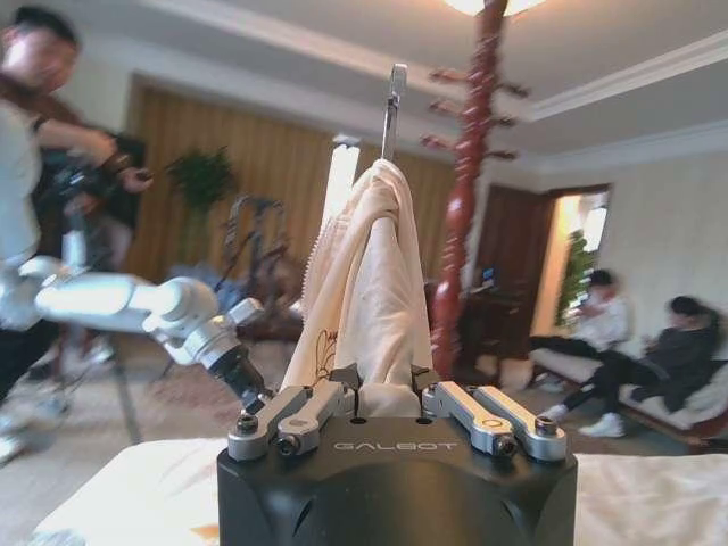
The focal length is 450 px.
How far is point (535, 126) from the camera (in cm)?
432.8
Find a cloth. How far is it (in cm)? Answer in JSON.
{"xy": [635, 501], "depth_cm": 92.8}
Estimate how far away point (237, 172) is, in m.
4.93
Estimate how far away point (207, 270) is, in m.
4.27
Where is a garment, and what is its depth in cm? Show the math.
Pixel: (603, 330)
Edges: (594, 347), (618, 296)
Size in the image = √((618 - 594)² + (347 - 296)²) = 56 px
Real size ≈ 52.5 cm
Depth = focal length · real size / size in the image = 450 · 52.5 / 56 = 421.9 cm
